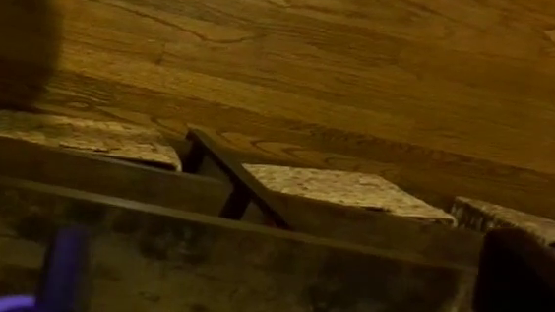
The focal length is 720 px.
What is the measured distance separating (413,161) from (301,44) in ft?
1.208

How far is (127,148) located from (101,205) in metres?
0.512

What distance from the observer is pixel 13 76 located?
53.93 inches

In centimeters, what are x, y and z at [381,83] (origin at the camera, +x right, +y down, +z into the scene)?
(21.2, -15.2, 159.9)

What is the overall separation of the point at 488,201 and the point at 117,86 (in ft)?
2.871

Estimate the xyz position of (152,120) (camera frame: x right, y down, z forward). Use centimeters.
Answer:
(-25.7, -7.4, 146.8)

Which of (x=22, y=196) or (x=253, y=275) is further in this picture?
(x=253, y=275)

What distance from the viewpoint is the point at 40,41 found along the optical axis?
1372 mm

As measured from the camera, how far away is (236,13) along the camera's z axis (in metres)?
1.477

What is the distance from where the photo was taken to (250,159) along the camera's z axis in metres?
1.547

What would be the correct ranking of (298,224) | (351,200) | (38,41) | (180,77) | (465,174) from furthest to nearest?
(465,174) > (180,77) > (38,41) > (351,200) > (298,224)

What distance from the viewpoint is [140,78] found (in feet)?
4.739

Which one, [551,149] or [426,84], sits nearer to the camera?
[426,84]

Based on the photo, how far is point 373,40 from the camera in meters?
1.575

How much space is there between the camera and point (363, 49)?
1572mm

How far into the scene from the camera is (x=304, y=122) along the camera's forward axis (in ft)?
5.135

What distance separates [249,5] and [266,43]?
85 millimetres

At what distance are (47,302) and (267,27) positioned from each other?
4.629 feet

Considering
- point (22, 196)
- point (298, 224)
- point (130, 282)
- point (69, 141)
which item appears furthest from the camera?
point (69, 141)

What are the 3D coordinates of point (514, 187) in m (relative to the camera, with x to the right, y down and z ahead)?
(0.521, 0.074, 1.740)

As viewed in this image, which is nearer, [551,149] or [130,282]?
[130,282]

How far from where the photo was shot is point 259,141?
5.069ft

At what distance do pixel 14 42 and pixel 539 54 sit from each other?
43.89 inches
